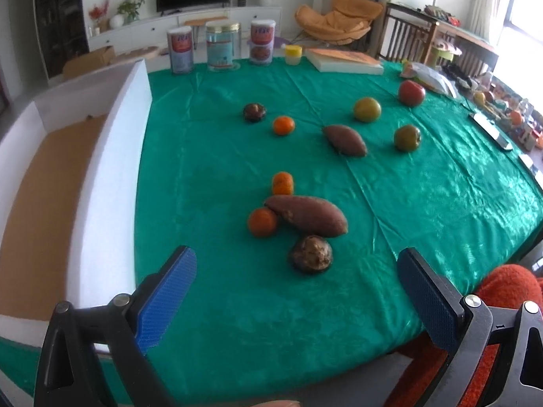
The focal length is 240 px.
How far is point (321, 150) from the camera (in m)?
0.38
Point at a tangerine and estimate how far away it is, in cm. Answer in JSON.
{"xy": [284, 125], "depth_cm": 37.9}
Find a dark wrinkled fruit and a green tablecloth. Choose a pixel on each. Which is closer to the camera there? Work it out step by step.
Dark wrinkled fruit: at (311, 254), depth ≈ 22.6 cm
Green tablecloth: at (436, 194), depth ≈ 33.5 cm
Compare the depths: 22.6 < 33.5
Answer: dark wrinkled fruit
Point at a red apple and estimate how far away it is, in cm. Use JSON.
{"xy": [412, 92], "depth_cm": 50.3}
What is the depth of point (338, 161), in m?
0.36
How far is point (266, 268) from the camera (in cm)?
23.7
